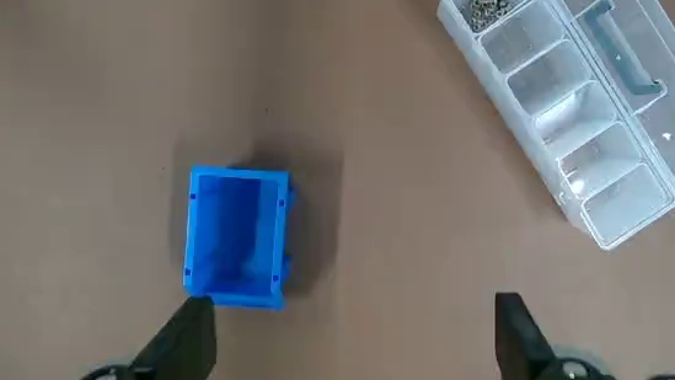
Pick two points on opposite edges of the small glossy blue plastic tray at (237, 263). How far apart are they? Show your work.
Real size ≈ 11.2 cm
Edges: (187, 234), (284, 240)
Apparent size = √((284 - 187)² + (240 - 234)²) = 97 px
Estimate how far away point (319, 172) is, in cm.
62.6
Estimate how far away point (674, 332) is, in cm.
63.3
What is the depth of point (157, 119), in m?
0.625
